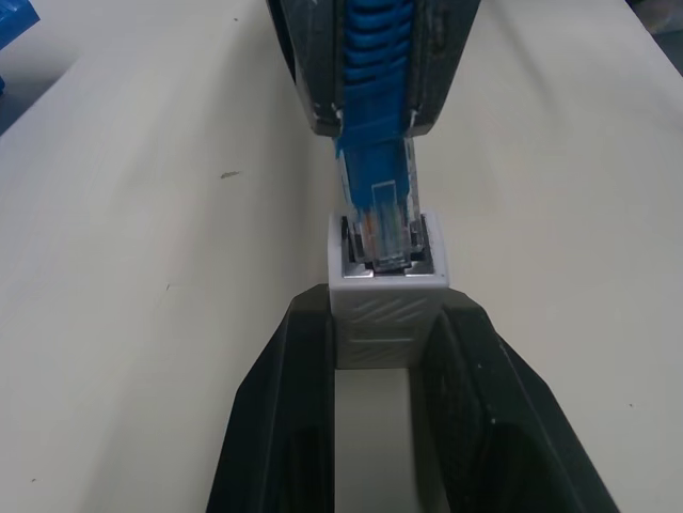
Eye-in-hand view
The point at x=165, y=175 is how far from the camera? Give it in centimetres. That's 13.7 cm.
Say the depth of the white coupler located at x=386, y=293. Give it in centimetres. 7.3 cm, roughly.
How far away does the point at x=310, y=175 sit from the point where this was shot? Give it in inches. Approximately 5.2 in.
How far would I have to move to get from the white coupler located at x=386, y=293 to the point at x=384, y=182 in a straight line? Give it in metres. Around 0.019 m.
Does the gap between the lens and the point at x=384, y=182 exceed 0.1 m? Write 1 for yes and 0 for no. 0
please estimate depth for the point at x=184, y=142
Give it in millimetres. Looks like 148 mm.
